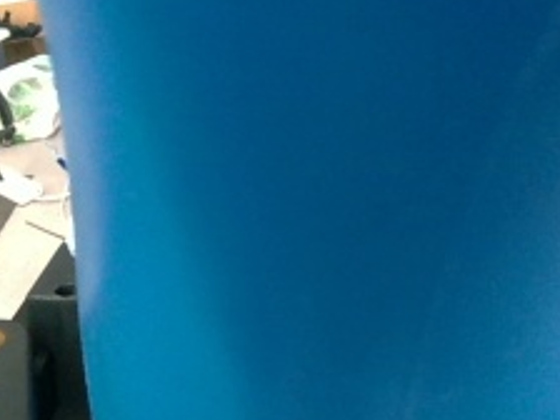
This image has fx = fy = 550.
Roughly how far is the point seen at (336, 201) from the surface at (266, 208) in the actual scene, in cm?
0.6 centimeters
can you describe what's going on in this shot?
a smooth blue object is very close to the camera and blocks most of the view. along the left edge there's a strip of cluttered background with a pale surface, some white and green stuff, and dark parts near the bottom.
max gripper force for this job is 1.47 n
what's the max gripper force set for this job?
it's set to 1.47 n.
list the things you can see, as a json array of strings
["large smooth blue object", "white and green crumpled item", "white item with a cord", "black object with a hole", "dark grey object", "light beige surface"]
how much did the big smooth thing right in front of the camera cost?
i can't tell its price from a photo.
In this image, which is closer: the point seen at (336, 201) or the surface at (46, 351)?
the point seen at (336, 201)
How far apart are the surface at (186, 106) and the surface at (46, 351) in real space, point to point, in cm?
5.4 centimeters
